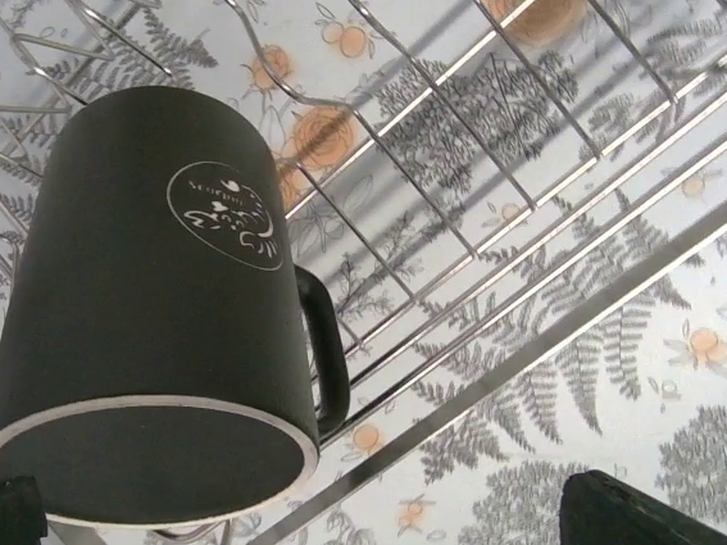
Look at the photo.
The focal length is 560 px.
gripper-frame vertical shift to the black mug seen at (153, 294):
up by 2.2 cm
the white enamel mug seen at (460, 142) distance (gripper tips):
white enamel mug not found
